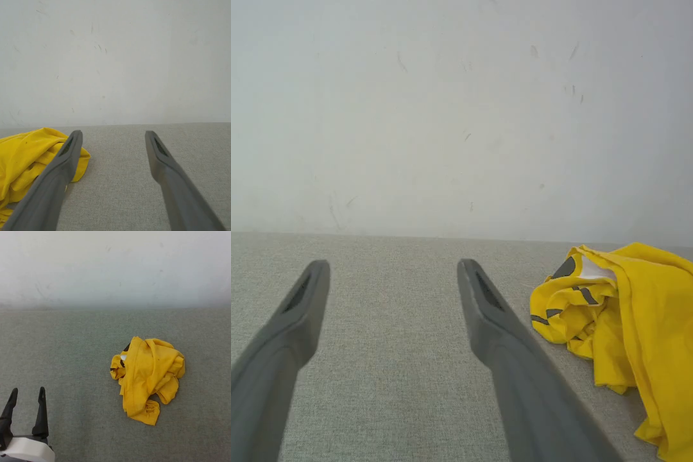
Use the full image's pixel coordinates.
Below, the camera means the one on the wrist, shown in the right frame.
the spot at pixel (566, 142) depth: 578 mm
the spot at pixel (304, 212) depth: 551 mm
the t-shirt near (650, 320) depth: 238 mm
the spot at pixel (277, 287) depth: 301 mm
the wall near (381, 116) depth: 492 mm
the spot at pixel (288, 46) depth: 412 mm
